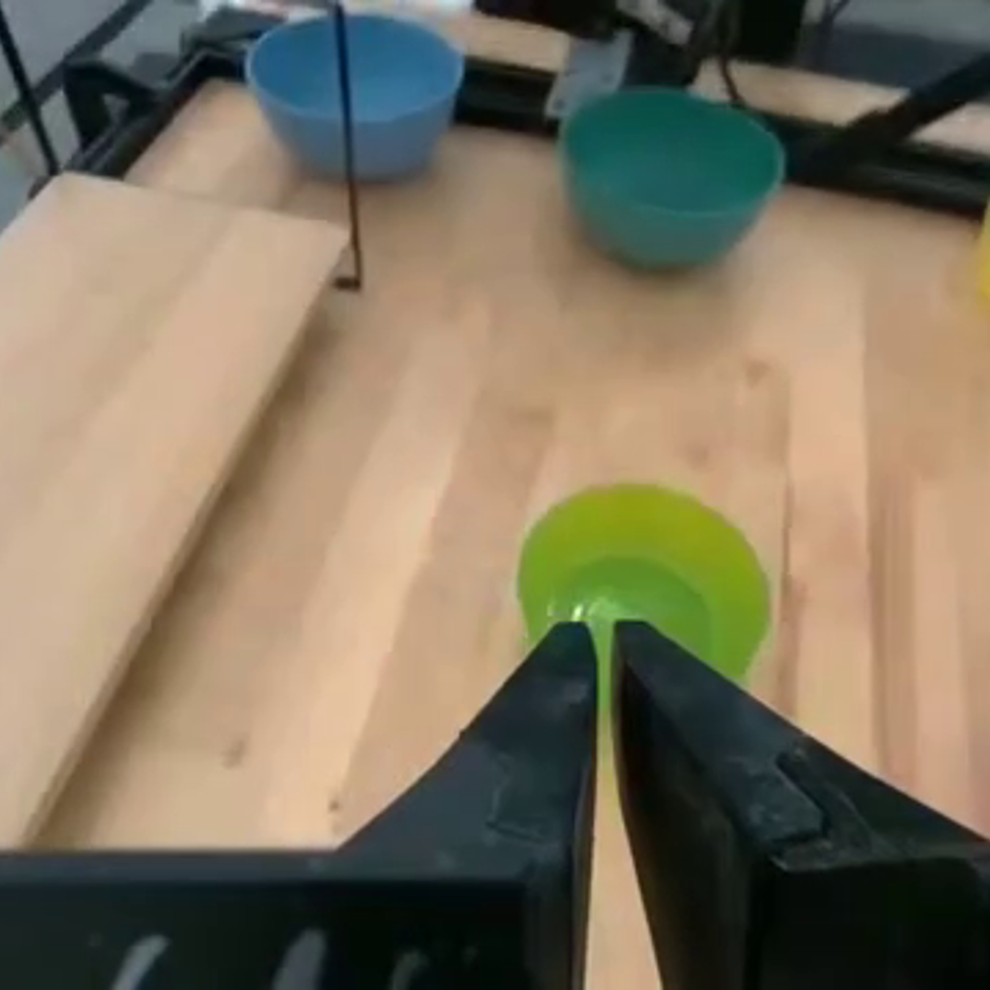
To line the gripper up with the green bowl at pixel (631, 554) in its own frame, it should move 41 mm to the right and 132 mm down.
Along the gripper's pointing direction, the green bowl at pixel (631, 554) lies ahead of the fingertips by 341 mm.
